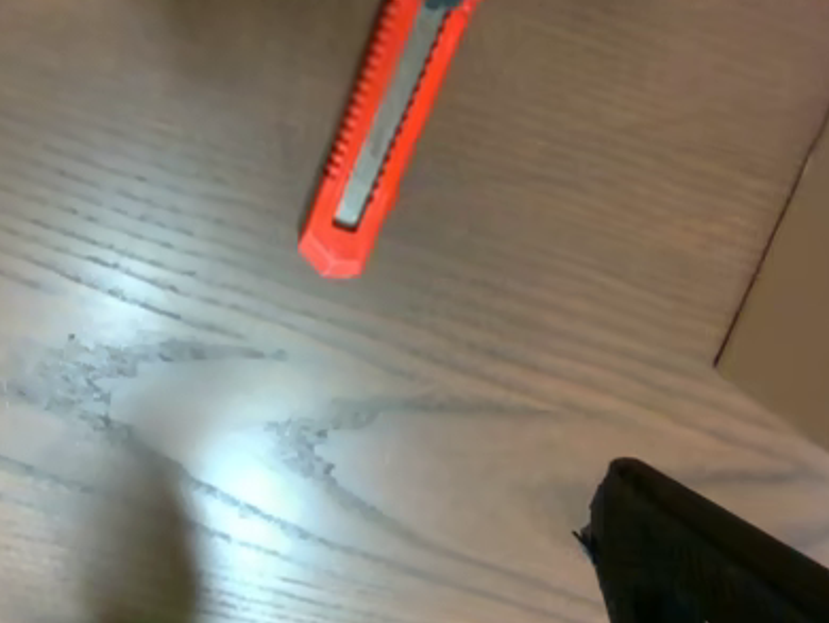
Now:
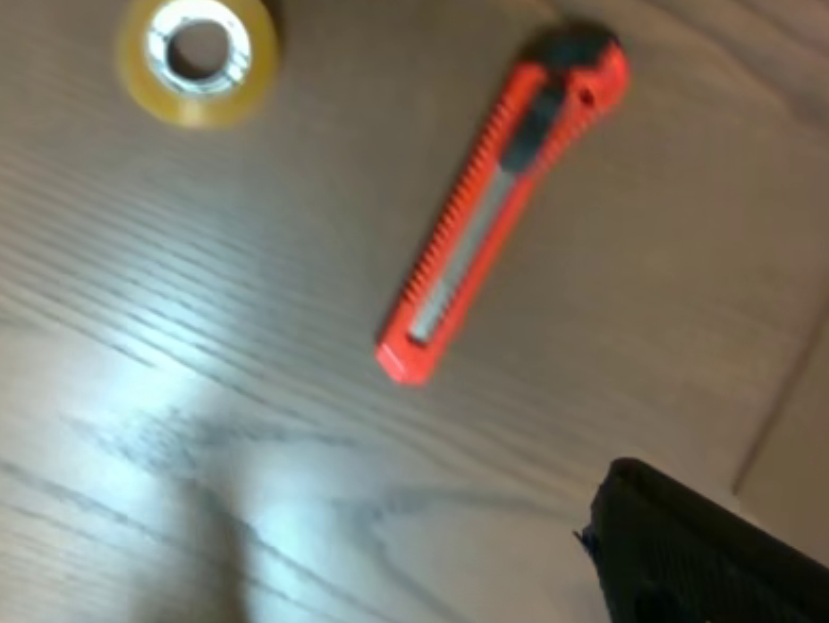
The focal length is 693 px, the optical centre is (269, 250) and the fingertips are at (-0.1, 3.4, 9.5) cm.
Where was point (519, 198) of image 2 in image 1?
[450, 39]
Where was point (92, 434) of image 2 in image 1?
out of view
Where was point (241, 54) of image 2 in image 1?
out of view
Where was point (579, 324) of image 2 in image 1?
[531, 190]
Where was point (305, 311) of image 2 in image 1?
[211, 203]
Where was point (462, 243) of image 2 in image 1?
[388, 102]
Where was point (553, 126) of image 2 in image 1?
out of view
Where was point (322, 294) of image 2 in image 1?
[229, 181]
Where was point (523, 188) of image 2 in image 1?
[454, 26]
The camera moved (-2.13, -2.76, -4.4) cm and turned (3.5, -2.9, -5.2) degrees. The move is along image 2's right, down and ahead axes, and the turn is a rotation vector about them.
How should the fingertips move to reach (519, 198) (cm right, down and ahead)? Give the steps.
In image 1: (450, 39)
Lens distortion: small
Corrected for the turn = (450, 39) rotated by (-3.5, 2.9, 5.2) degrees = (501, 100)
Parallax in y = 100 - 198 = -98 px
Pixels from centre = 100 - 250 = -150 px
Depth = (focal length * move down - pixels from centre * move ahead) / parallax = (693 * (-2.76) - (-150) * (-4.4)) / (-98) = (-1912.68 - 660) / (-98) = -2572.68 / (-98) = 26.3 cm
Right of the camera = (x - centre x) * depth / focal length = (519 - 269) * 26.3 / 693 = 9.5 cm
Down from the camera = (y - centre y) * depth / focal length = (198 - 250) * 26.3 / 693 = -2.0 cm
From the fingertips = (right, down, depth) - fingertips = (9.5, -2.0, 26.3) - (-0.1, 3.4, 9.5) = (9.6, -5.4, 16.8) cm
Would closing now pinch that exact spot? no
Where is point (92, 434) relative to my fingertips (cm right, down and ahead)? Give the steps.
In image 1: out of view, so can't triangulate
Estimated depth ≈ 29.9 cm
Right of the camera = (x - centre x) * depth / focal length = (92 - 269) * 29.9 / 693 = -7.6 cm
Down from the camera = (y - centre y) * depth / focal length = (434 - 250) * 29.9 / 693 = 7.9 cm
From the fingertips = (right, down, depth) - fingertips = (-7.6, 7.9, 29.9) - (-0.1, 3.4, 9.5) = (-7.5, 4.5, 20.4) cm
Would closing now pinch that exact spot? no
